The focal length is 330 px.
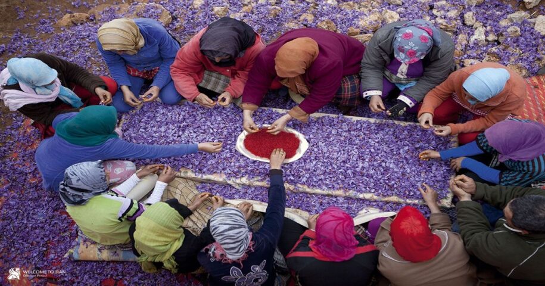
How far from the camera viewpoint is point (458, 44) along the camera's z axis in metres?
3.69

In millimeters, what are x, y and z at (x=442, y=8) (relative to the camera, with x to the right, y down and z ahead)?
(2027, -1604, 3926)

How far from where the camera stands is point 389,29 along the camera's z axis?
2.94m

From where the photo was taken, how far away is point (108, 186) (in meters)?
2.86

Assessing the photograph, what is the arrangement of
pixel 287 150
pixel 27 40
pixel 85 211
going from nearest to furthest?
pixel 85 211 < pixel 287 150 < pixel 27 40

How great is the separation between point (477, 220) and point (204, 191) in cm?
218

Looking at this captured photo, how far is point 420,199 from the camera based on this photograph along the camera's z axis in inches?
110

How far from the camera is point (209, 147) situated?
2922 millimetres

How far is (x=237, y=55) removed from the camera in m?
2.93

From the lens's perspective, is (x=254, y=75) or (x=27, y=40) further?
(x=27, y=40)

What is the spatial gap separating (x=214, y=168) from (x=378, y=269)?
1598 millimetres

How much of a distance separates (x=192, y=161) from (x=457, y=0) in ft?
12.0

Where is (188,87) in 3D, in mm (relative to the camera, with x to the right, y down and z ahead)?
(-832, -546, 3258)

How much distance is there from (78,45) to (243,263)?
364cm

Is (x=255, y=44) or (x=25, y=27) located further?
(x=25, y=27)

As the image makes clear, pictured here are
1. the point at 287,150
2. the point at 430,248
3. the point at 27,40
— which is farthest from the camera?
the point at 27,40

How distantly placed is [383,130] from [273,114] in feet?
3.49

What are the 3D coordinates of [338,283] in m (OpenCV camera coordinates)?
(0.46, 0.97, 2.29)

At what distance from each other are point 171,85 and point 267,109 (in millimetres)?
1049

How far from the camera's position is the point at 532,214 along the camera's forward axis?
1945 mm

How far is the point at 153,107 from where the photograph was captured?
3393 millimetres

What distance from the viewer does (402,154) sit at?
296 centimetres

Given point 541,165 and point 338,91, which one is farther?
point 338,91
